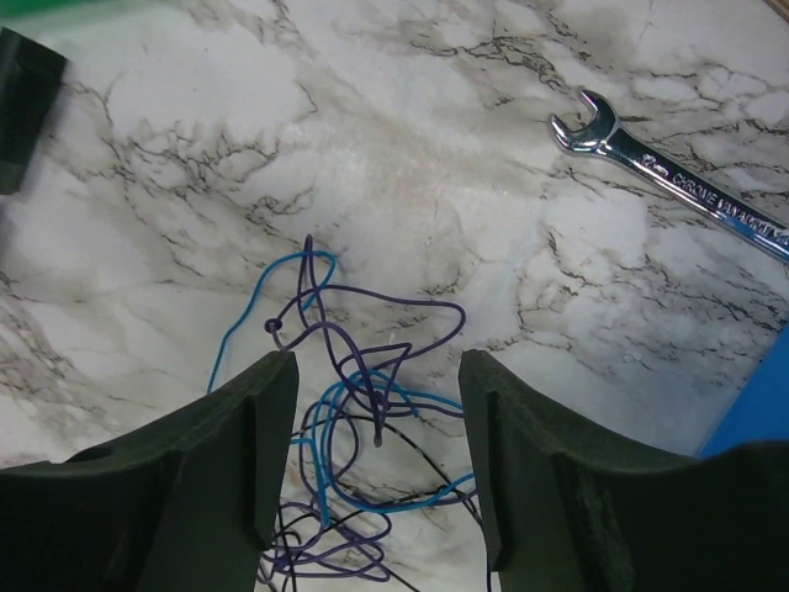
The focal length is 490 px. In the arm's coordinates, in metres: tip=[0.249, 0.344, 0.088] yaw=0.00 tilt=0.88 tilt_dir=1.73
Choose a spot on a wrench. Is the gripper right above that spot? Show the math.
Wrench: at (604, 138)
Going straight down, the gripper lands at: (413, 340)
Offset right in the image ~ 0.081 m
Offset up in the image ~ 0.083 m
Image right, in the arm's axes = (cos(yaw), sin(yaw)) = (cos(0.00), sin(0.00)) = (1.000, 0.000)
Image up, in the arm's axes = (-sin(yaw), cos(yaw)) = (0.000, 1.000)
Move = offset right * image right + offset up * image up = 0.081 * (1.000, 0.000) + 0.083 * (0.000, 1.000) = (0.081, 0.083) m
Target = tip + move = (0.249, 0.344) + (0.081, 0.083) = (0.330, 0.427) m
Length of the move = sqrt(0.081**2 + 0.083**2) = 0.116 m
Lined up (within 0.02 m)? 0.116 >= 0.02, so no
